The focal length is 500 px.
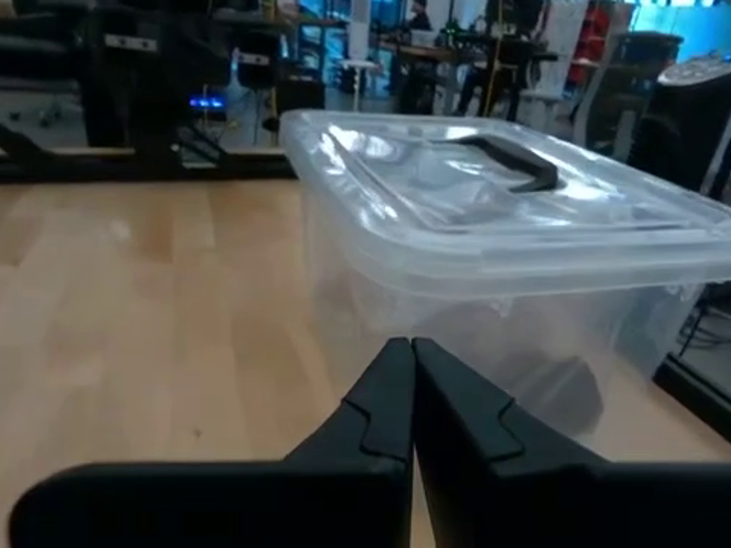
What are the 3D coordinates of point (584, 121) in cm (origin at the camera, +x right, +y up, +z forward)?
(118.1, 82.7, 266.2)

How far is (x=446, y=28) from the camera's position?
485.6cm

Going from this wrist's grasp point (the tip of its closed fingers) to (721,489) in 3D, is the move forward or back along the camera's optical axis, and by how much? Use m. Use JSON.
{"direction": "back", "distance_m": 0.074}

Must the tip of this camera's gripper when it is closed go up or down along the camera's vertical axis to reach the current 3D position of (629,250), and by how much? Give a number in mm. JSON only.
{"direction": "up", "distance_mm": 29}

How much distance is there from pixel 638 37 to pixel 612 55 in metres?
0.17

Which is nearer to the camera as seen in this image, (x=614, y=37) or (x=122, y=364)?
(x=122, y=364)

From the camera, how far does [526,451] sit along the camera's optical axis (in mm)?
60

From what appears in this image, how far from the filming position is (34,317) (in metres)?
0.38

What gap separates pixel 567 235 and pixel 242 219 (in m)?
0.45

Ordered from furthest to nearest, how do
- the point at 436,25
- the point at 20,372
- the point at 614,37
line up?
the point at 436,25
the point at 614,37
the point at 20,372

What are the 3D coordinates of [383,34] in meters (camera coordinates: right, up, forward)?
(0.175, 2.400, 4.946)

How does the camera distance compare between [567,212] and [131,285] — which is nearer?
[567,212]

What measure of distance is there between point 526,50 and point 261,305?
4.84m

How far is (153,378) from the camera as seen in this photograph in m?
0.33

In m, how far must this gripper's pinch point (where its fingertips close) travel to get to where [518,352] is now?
0.14

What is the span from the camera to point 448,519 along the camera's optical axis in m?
0.08

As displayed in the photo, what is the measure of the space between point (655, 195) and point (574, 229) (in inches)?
3.19

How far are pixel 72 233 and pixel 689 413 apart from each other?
0.58m

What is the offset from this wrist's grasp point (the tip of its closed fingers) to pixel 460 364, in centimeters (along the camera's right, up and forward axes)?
(0.7, 0.2, -1.7)

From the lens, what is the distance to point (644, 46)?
2561 millimetres

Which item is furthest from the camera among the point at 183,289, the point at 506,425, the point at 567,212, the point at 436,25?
the point at 436,25

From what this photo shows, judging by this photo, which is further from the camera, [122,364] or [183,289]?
[183,289]

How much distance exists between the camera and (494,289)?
0.590ft

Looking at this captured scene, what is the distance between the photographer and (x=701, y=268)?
0.683ft

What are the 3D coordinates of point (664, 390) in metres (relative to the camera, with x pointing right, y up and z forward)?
(0.224, -0.087, 0.365)

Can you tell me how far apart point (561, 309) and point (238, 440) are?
192mm

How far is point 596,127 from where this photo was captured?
268.8cm
